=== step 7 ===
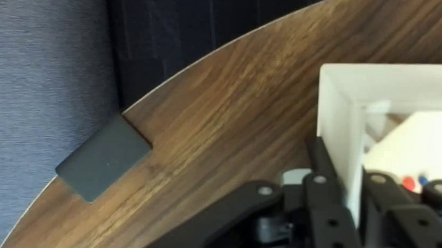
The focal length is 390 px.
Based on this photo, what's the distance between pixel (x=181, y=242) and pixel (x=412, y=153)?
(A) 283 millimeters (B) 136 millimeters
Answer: (B) 136 millimeters
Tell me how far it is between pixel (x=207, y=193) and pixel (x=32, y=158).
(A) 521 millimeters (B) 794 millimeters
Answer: (B) 794 millimeters
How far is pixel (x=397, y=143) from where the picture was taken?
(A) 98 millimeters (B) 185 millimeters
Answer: (B) 185 millimeters
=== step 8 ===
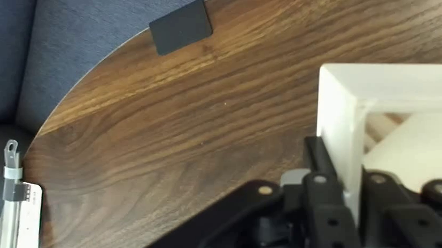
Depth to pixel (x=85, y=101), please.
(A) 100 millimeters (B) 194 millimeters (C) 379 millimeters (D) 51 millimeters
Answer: (C) 379 millimeters
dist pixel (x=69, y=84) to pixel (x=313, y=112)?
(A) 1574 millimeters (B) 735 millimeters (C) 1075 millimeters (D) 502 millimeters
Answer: (C) 1075 millimeters
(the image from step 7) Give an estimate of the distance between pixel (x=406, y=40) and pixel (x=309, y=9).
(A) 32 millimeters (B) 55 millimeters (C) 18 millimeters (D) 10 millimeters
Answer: (B) 55 millimeters
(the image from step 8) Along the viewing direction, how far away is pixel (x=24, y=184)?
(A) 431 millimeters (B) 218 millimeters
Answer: (A) 431 millimeters
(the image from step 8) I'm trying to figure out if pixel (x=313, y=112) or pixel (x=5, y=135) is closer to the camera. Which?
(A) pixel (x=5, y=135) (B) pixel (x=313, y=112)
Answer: (B) pixel (x=313, y=112)
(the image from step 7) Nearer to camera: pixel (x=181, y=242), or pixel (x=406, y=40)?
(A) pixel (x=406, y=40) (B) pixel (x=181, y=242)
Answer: (B) pixel (x=181, y=242)
